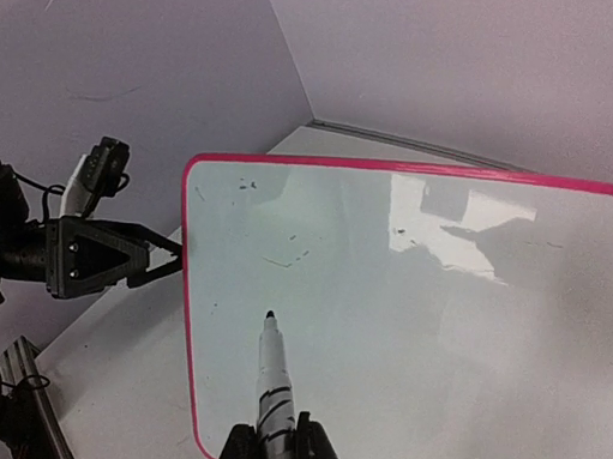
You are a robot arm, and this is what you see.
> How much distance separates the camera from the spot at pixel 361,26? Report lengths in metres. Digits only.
0.645
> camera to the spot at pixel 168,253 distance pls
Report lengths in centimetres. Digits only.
35.0
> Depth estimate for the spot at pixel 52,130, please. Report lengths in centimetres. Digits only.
55.0
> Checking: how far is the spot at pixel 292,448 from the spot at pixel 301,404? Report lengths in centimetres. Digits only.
22.6
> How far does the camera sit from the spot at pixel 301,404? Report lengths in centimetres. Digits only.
29.0
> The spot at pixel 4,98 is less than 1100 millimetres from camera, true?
Yep
